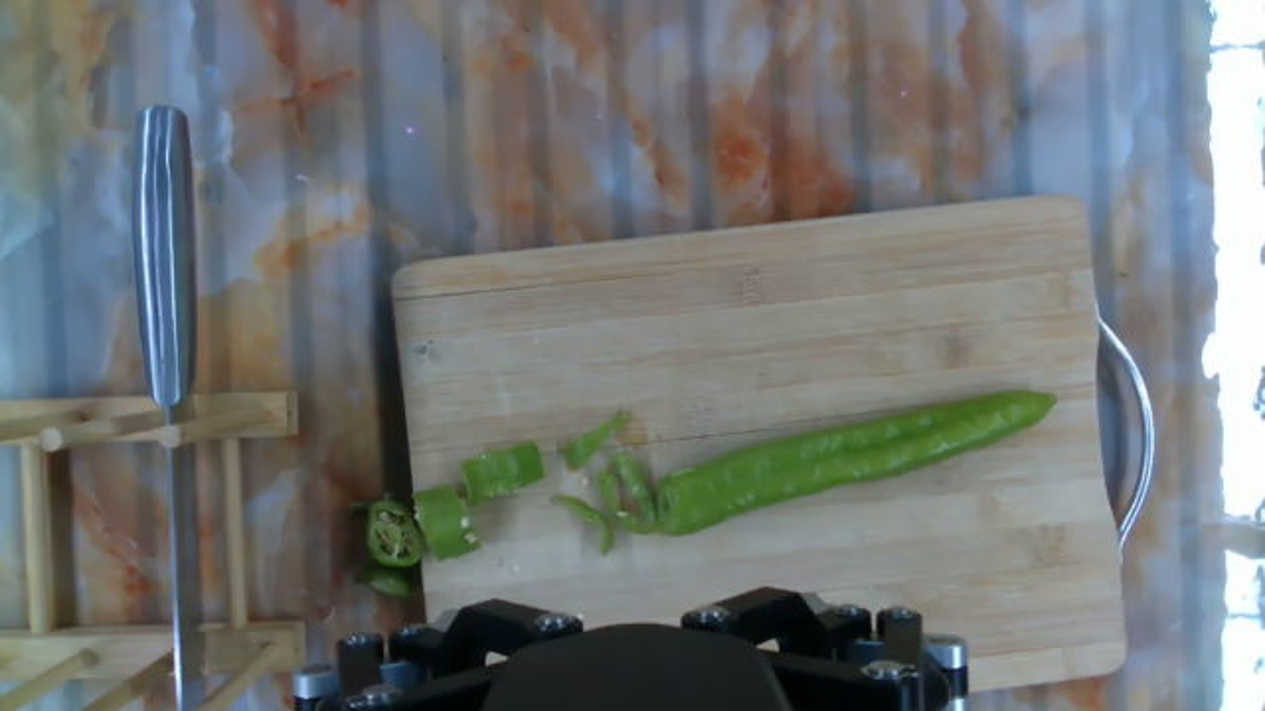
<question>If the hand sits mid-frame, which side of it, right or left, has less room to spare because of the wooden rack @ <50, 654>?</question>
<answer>left</answer>
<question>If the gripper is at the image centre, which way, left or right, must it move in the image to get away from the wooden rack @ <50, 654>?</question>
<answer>right</answer>
